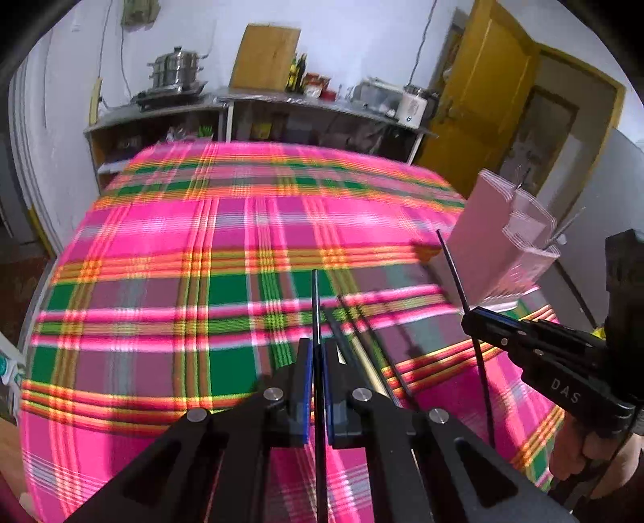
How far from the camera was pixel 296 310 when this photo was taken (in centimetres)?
21.2

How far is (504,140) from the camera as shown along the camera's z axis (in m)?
1.296

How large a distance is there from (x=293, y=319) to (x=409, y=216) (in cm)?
26.7

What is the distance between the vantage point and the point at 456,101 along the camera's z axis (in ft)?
3.362

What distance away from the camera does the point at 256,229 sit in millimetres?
268

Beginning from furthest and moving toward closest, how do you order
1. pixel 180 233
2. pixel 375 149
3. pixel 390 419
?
pixel 375 149
pixel 180 233
pixel 390 419

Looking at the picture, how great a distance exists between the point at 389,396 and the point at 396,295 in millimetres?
108

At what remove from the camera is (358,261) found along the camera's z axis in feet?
0.879

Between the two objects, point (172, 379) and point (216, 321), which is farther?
point (216, 321)

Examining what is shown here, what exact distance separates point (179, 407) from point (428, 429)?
156mm

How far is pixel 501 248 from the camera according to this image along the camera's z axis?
195mm

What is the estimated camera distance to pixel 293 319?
0.673ft

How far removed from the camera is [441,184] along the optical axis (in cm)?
54.8

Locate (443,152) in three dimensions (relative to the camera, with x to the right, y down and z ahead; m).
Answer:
(0.818, -0.849, 1.316)

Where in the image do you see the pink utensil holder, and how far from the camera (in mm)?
[494,241], 203 mm

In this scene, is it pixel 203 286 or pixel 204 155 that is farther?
pixel 204 155

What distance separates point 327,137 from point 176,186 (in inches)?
52.58

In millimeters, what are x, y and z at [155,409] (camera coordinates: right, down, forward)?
(-115, 90, 129)
